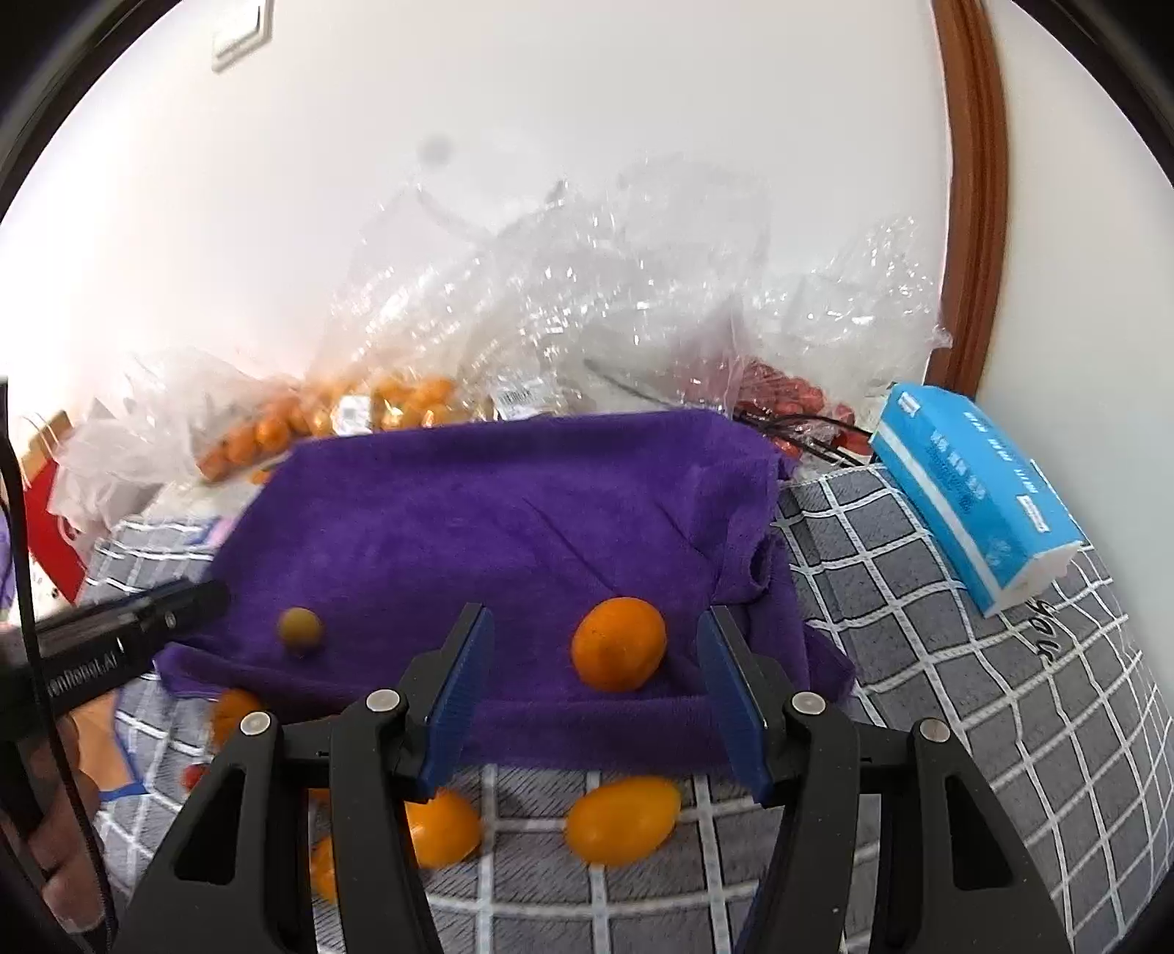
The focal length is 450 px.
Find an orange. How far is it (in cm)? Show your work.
Location: (618, 643)
Edges: (571, 645), (667, 645)
Size in the image = 667 - 571 = 96 px
Physical size ≈ 3.8 cm
Depth = focal length · physical size / size in the image = 450 · 3.8 / 96 = 17.8 cm
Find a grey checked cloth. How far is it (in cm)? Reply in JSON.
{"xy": [954, 661], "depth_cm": 15.9}
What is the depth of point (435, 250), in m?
0.313
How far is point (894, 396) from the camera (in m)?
0.249
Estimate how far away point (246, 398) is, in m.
0.331
